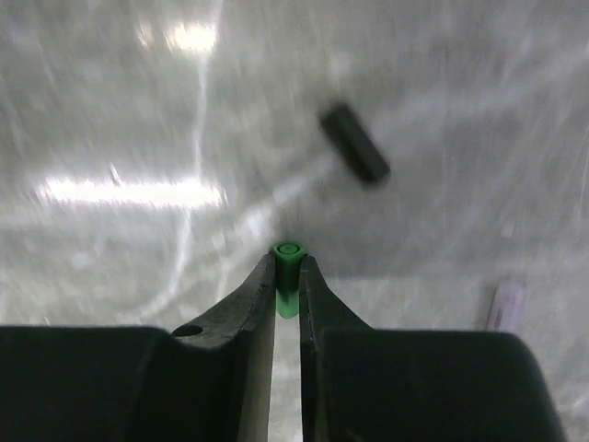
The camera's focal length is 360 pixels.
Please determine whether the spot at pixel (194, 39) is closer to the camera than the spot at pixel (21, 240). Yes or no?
yes
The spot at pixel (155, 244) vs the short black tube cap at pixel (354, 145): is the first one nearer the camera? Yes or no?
no
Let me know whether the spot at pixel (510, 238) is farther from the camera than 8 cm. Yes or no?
yes
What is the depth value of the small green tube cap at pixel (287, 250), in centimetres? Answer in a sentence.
The depth is 14.3 cm.
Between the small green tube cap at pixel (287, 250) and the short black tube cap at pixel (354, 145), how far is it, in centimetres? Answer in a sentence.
It comes to 4.8 cm.
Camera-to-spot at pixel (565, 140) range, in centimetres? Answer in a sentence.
I'd say 12.9 cm.
